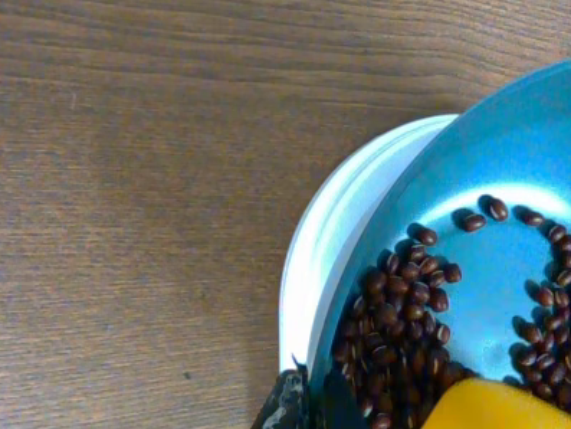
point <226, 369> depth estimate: 18.0 cm.
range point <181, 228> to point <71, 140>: 5.0 cm.
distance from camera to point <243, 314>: 18.2 cm.
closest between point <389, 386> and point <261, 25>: Point <389, 386>.
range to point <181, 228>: 18.0 cm.
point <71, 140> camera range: 17.5 cm.
